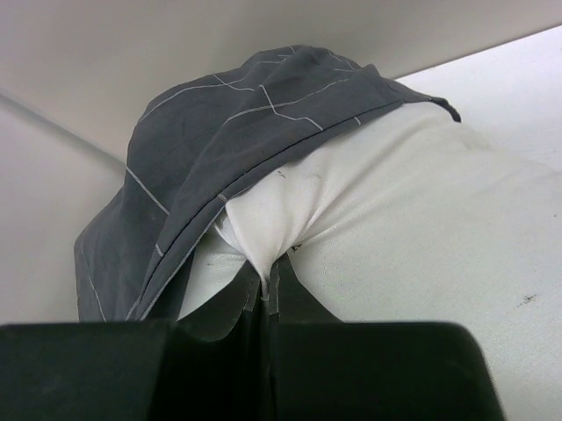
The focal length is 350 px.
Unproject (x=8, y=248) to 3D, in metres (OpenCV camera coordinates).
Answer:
(-0.532, 0.069, 0.665)

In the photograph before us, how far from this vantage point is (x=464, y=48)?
373mm

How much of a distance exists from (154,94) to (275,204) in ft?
1.64

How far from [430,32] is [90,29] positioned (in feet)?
1.40

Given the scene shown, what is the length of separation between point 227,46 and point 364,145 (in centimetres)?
33.6

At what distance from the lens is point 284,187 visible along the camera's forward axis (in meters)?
0.15

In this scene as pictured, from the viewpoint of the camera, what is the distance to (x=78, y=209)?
0.77m

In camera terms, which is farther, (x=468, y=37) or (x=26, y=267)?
(x=26, y=267)

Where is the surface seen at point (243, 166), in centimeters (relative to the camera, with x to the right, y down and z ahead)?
(-1.7, -2.0, 14.9)

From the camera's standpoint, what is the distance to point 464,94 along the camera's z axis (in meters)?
0.36

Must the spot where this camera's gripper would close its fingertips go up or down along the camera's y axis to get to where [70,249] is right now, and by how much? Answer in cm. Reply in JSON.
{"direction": "down", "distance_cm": 6.1}

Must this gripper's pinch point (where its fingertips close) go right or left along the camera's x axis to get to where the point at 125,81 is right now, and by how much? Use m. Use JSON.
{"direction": "left", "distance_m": 0.244}

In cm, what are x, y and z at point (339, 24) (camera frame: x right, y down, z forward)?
(6.2, -20.7, 37.6)

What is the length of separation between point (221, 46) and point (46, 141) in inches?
20.44

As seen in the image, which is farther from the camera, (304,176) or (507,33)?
(507,33)

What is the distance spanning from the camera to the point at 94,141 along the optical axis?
77.5 cm

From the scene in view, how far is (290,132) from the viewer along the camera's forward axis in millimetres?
161

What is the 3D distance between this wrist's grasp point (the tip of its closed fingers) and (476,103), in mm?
310

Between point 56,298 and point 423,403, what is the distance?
2.835ft

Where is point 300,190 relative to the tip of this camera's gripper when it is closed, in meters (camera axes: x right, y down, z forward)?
(0.013, -0.029, 0.004)

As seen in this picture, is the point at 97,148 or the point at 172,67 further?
the point at 97,148

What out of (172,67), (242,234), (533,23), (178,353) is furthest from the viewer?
(172,67)

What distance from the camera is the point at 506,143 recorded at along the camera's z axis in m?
0.31

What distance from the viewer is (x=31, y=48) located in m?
0.52

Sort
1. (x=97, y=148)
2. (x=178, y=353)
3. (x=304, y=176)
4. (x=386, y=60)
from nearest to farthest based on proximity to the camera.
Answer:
(x=178, y=353) < (x=304, y=176) < (x=386, y=60) < (x=97, y=148)

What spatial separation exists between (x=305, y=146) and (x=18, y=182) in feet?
2.48

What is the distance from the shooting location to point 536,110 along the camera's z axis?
30.8 cm
